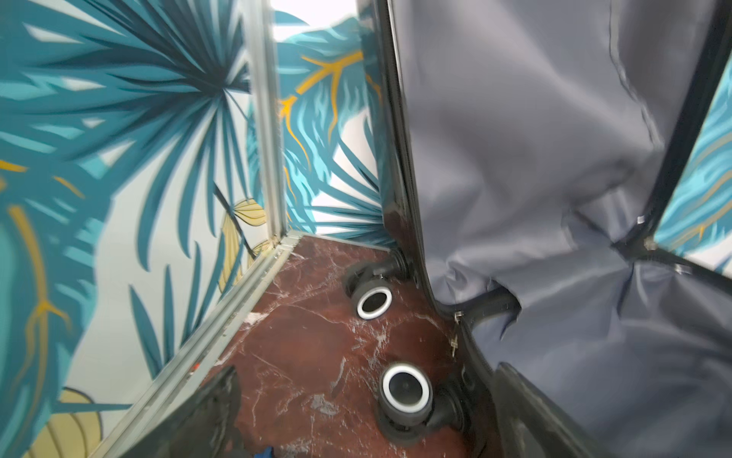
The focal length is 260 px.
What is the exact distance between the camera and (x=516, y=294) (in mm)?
275

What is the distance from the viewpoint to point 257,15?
39.6 centimetres

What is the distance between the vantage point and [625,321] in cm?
39.3

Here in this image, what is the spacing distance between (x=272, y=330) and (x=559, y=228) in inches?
16.62

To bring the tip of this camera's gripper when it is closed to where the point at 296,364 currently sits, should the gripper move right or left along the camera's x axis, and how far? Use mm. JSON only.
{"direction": "left", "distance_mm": 84}

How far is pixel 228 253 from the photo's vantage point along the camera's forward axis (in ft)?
1.464

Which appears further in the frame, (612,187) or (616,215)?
(616,215)

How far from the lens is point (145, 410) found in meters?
0.295

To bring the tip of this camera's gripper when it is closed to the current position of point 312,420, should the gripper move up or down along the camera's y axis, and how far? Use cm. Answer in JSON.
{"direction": "down", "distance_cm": 13.9}

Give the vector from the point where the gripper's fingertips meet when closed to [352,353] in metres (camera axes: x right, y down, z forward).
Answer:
(-0.016, 0.104, 0.239)

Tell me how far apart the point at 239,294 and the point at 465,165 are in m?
0.385

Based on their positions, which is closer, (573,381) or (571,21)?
(571,21)

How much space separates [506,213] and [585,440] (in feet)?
0.895

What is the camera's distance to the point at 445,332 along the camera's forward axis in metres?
0.375

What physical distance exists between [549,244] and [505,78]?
9.22 inches

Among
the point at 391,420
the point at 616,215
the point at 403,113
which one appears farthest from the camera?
the point at 616,215

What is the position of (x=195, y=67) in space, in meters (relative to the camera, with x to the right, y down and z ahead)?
(-0.213, -0.189, 0.322)

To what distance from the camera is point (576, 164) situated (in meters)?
0.251

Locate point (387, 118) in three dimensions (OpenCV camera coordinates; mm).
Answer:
(21, -93, 232)

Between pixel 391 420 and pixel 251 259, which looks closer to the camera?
pixel 391 420

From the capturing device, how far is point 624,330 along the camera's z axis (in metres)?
0.387

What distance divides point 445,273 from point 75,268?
36.3cm

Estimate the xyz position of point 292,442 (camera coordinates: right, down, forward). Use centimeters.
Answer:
(-7.2, 19.9, 25.2)

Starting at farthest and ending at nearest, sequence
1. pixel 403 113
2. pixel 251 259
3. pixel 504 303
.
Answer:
pixel 251 259, pixel 504 303, pixel 403 113

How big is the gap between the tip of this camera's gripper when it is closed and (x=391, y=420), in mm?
202

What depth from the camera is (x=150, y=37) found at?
26.2 cm

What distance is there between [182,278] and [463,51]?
0.416 meters
